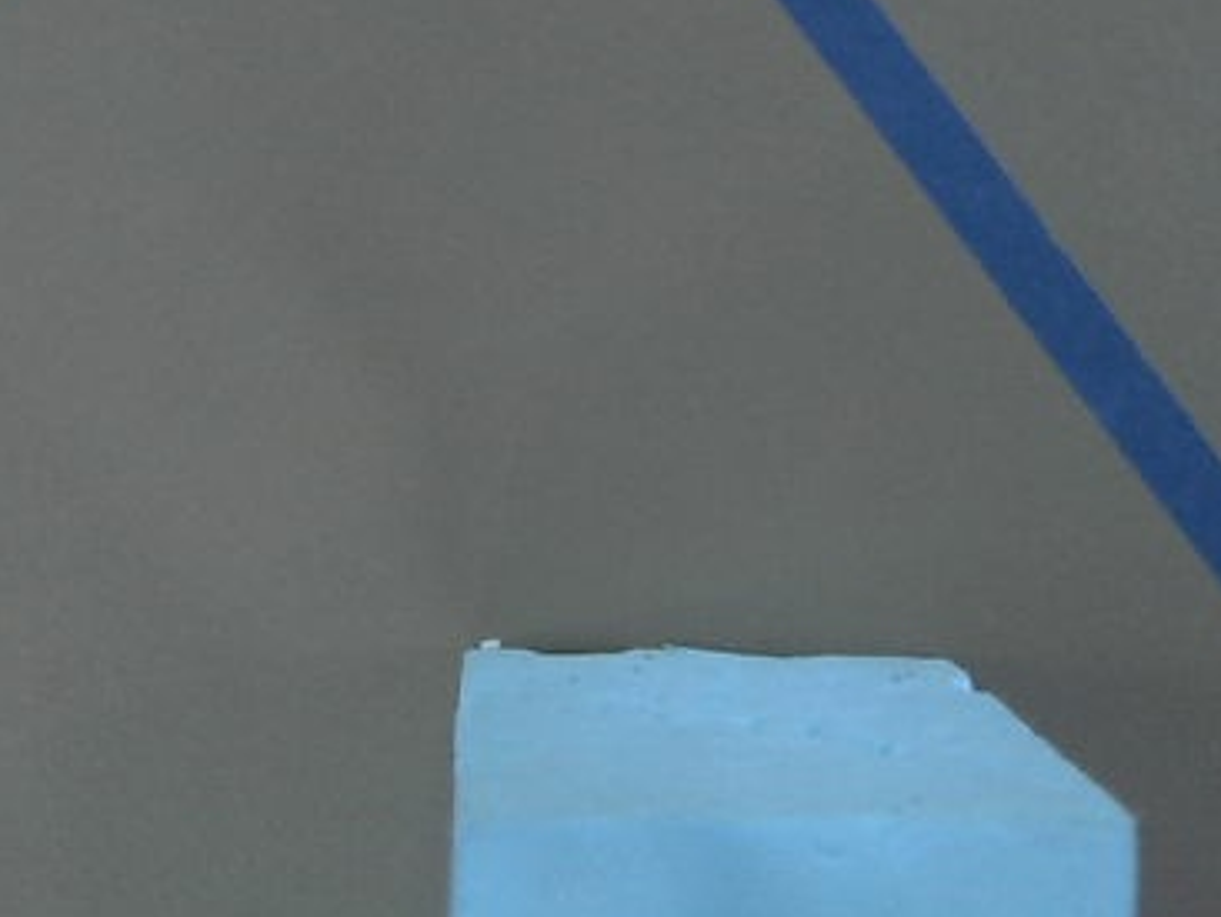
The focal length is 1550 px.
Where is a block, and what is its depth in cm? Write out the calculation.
Position in the image: (708, 841)
Edges: (455, 840), (1132, 840)
Size in pixels = 1132 − 455 = 677 px
Physical size ≈ 5.9 cm
Distance = focal length × physical size / size in pixels = 1550 × 5.9 / 677 = 13.5 cm
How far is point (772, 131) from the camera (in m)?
0.197
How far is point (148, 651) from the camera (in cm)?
18.7
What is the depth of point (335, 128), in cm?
19.0
